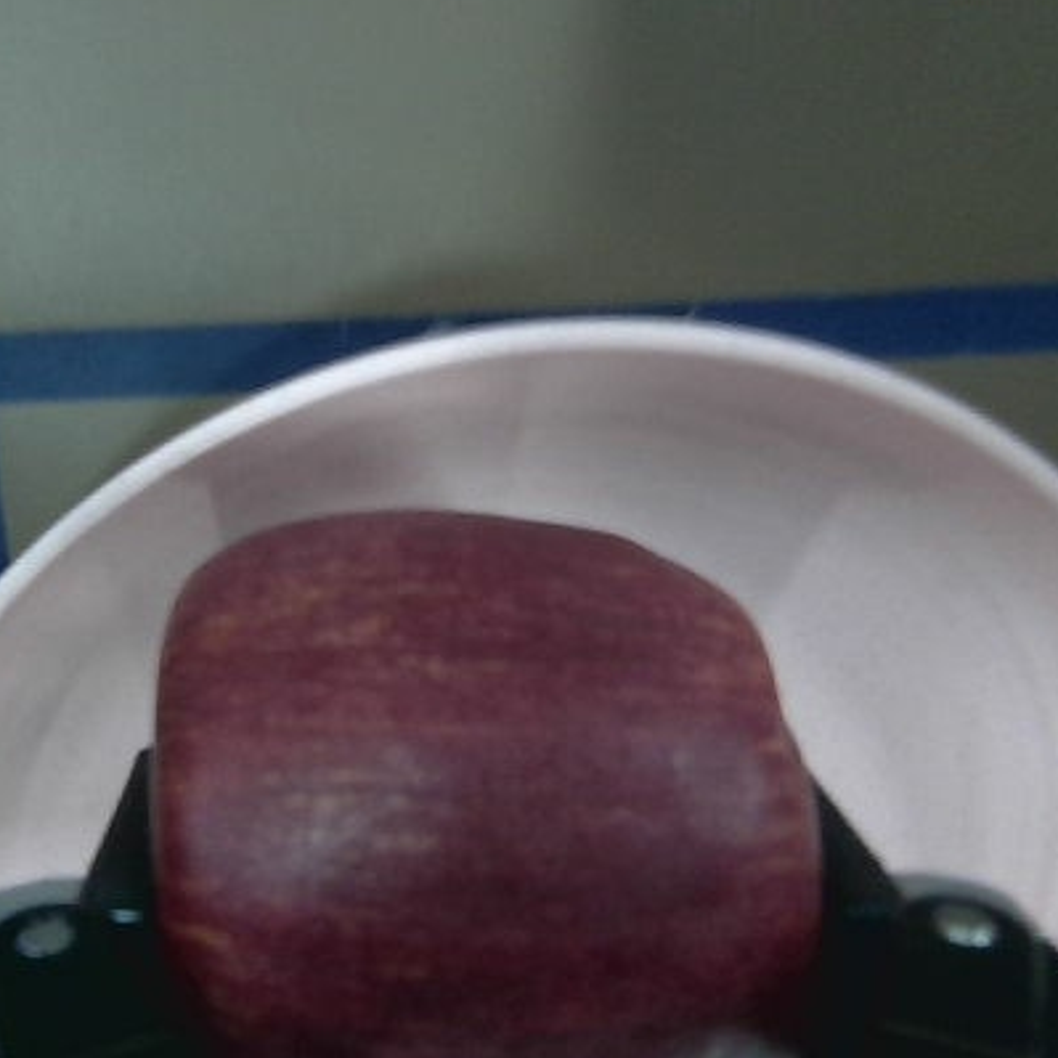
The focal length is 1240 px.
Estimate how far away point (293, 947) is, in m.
0.109
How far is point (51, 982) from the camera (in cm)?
9.9
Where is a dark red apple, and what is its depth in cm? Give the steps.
Position in the image: (489, 852)
Opposite edges: (157, 828), (815, 828)
Apparent size = 815 − 157 = 658 px
Actual size ≈ 6.3 cm
Depth = focal length × actual size / apparent size = 1240 × 6.3 / 658 = 11.9 cm
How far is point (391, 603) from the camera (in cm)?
12.4
